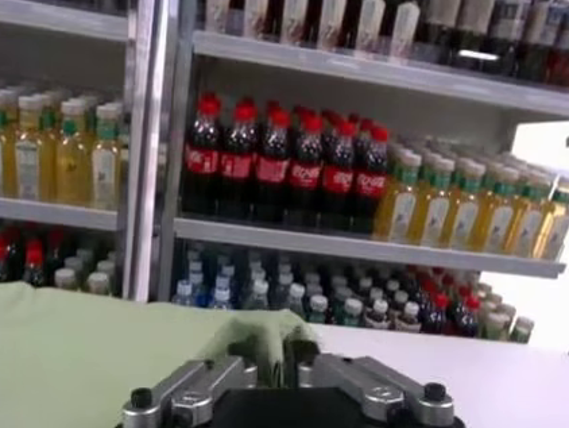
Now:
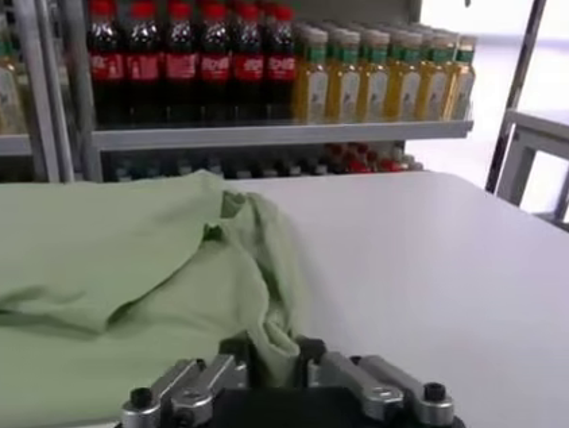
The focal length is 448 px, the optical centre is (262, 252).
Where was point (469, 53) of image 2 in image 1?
[568, 195]
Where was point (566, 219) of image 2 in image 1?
out of view
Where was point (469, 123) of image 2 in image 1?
[561, 265]
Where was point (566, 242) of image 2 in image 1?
out of view
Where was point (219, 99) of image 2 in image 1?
[302, 204]
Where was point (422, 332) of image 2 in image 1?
out of view
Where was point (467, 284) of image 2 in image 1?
out of view
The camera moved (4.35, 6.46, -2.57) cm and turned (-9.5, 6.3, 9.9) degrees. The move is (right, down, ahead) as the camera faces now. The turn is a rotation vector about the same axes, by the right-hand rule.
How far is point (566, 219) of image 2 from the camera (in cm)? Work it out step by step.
Same point in image 1: out of view, so can't triangulate
Depth ~ 221.6 cm
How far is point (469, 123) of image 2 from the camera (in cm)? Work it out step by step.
Same point in image 1: (561, 265)
Lens distortion: small
With the camera's turn undone = (561, 265) rotated by (9.5, -6.3, -9.9) degrees = (491, 147)
Parallax in y = 147 - 123 = 24 px
Pixels from centre = 147 - 252 = -105 px
Depth = (focal length * move down - pixels from centre * move ahead) / parallax = (448 * 6.46 - (-105) * (-2.57)) / 24 = (2894.08 - 269.85) / 24 = 2624.23 / 24 = 109.3 cm
